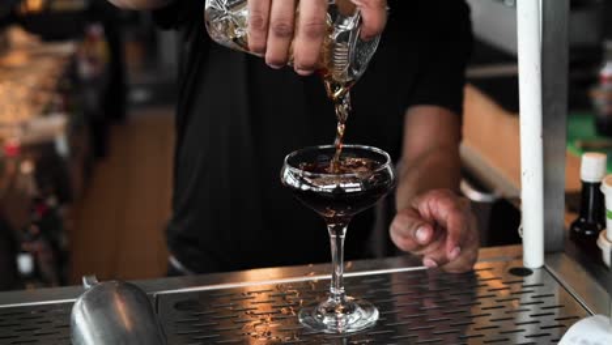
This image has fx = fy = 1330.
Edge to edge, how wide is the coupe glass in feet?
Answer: 0.3 ft
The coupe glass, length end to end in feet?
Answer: 0.6 ft
